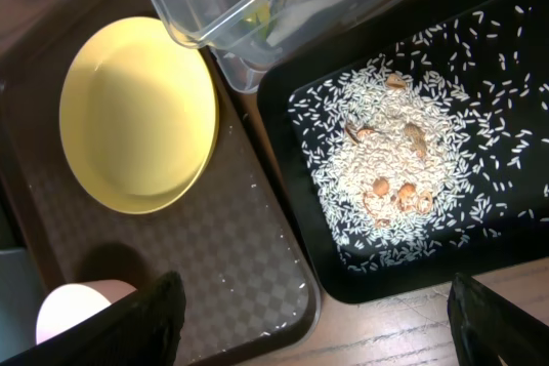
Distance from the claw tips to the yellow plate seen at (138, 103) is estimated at 12.5 in.
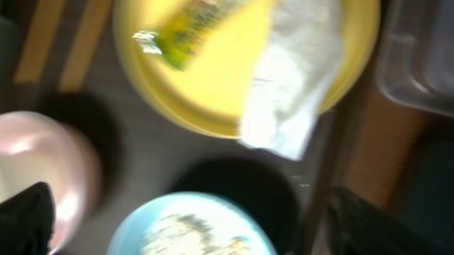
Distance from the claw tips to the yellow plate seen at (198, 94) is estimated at 7.0 in.
